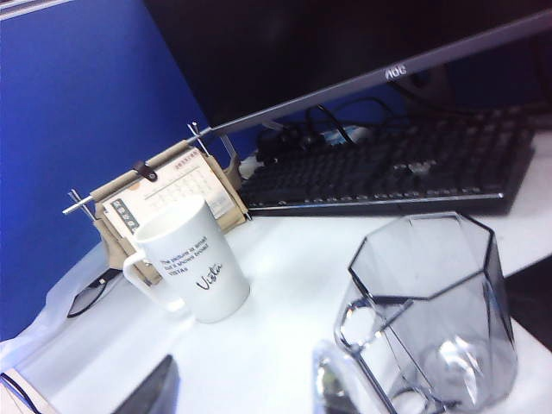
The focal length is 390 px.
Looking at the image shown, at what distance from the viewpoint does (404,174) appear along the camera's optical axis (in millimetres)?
455

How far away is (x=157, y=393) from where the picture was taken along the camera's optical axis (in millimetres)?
84

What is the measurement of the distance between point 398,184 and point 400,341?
256mm

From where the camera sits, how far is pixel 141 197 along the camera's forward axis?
23.13 inches

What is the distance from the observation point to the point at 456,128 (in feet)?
1.502

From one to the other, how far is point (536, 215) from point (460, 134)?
128 mm

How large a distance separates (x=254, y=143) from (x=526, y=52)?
56.0 centimetres

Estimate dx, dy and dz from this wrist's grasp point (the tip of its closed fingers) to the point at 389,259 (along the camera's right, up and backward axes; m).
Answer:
(0.082, 0.001, -0.167)

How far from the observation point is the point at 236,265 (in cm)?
43.7

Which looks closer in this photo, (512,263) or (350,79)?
(512,263)

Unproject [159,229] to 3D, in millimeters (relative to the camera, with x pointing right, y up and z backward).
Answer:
(-133, -27, -433)

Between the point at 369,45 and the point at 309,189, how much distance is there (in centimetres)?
19.5

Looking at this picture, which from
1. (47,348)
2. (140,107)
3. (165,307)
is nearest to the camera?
(165,307)

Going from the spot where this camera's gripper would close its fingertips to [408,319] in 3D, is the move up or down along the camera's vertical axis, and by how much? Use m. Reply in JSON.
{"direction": "down", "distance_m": 0.021}

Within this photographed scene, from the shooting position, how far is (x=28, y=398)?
18.24 inches

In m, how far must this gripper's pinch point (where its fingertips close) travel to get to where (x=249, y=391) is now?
0.261

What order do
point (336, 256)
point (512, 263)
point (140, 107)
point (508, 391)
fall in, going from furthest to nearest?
point (140, 107)
point (336, 256)
point (512, 263)
point (508, 391)

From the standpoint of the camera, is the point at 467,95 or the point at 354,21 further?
the point at 467,95

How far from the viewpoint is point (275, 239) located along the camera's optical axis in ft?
1.767

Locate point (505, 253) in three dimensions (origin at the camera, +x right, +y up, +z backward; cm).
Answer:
(19.1, -4.0, -33.6)

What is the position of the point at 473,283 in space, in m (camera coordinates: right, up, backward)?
(0.094, -0.038, -0.193)

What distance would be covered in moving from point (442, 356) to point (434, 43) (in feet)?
1.100

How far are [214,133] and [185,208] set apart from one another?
23.9 cm

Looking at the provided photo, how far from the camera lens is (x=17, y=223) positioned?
2.108 feet

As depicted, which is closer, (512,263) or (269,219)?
(512,263)

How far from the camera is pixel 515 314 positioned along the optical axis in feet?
0.917

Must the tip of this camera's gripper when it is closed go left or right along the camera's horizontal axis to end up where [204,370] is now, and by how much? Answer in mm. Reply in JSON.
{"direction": "left", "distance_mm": 63}
